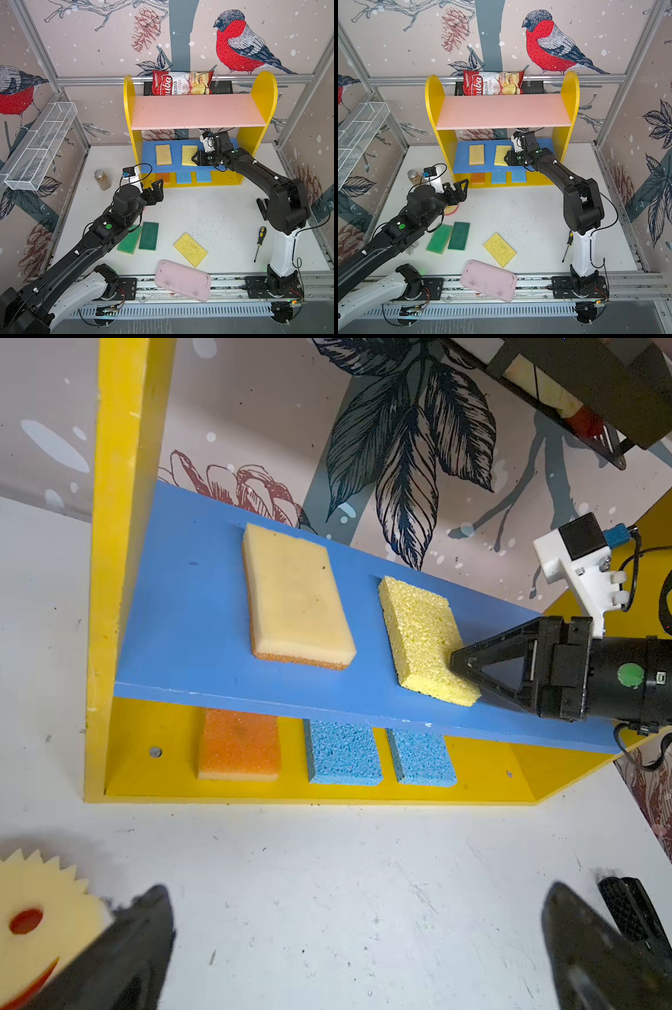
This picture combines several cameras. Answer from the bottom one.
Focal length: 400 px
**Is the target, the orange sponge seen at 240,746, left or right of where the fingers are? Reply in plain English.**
For alignment with the orange sponge seen at 240,746, the direction of travel is left.

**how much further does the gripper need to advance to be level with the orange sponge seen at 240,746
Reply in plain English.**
The approach depth from the fingertips to the orange sponge seen at 240,746 is about 22.6 centimetres.

